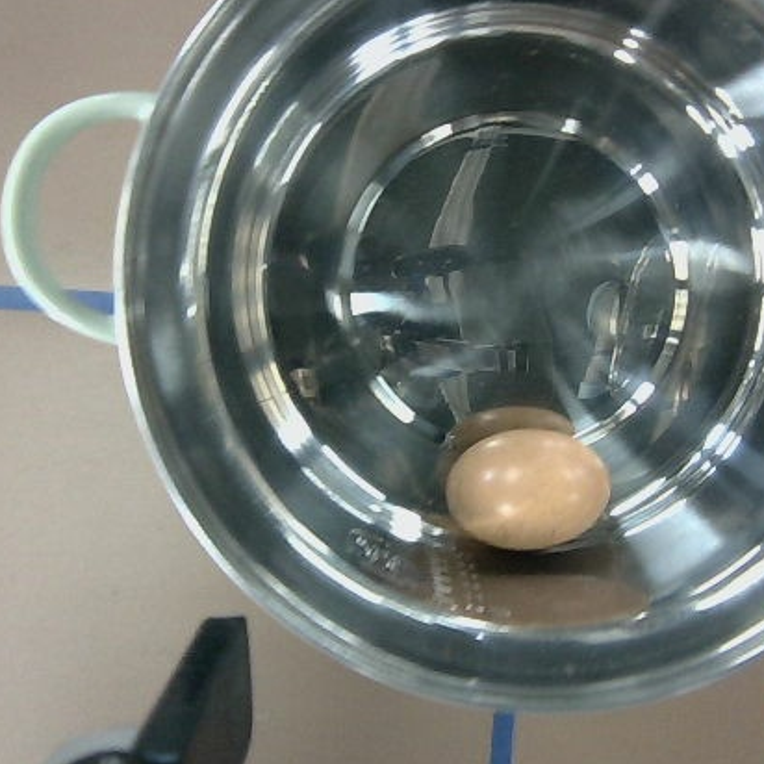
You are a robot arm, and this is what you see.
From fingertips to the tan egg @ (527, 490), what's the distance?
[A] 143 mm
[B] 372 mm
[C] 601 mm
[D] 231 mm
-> [A] 143 mm
